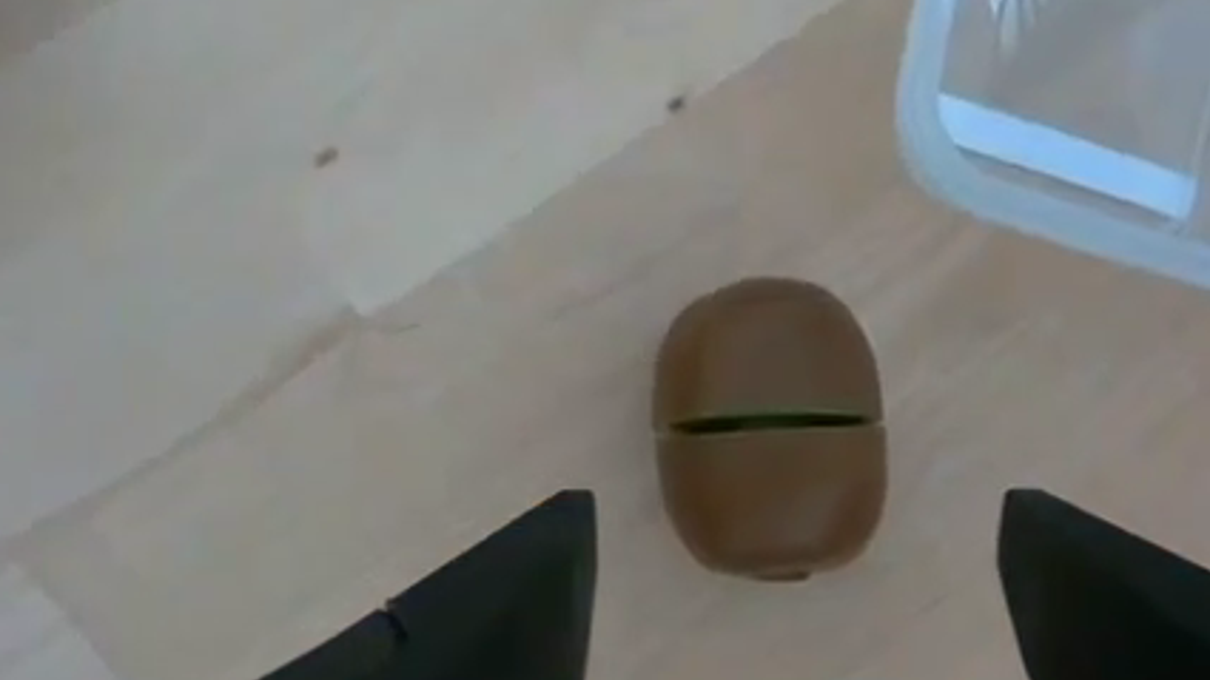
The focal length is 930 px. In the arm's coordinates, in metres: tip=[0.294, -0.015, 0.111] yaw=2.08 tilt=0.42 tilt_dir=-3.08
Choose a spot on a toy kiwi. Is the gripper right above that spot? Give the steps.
Toy kiwi: at (767, 408)
Spot straight below the gripper: (698, 481)
Offset right in the picture ≈ 0.014 m
Offset up in the picture ≈ 0.015 m
Picture right, in the arm's axes = (cos(yaw), sin(yaw)) = (cos(2.08), sin(2.08)) = (-0.487, 0.873)
Picture up, in the arm's axes = (-sin(yaw), cos(yaw)) = (-0.873, -0.487)
Move = offset right × picture right + offset up × picture up = 0.014 × (-0.487, 0.873) + 0.015 × (-0.873, -0.487) = (-0.020, 0.005) m
New position = tip + move = (0.294, -0.015) + (-0.020, 0.005) = (0.274, -0.010) m
Length of the move = √((-0.020)² + 0.005²) = 0.021 m
Lined up (within 0.02 m)? 0.021 ≥ 0.02, so no
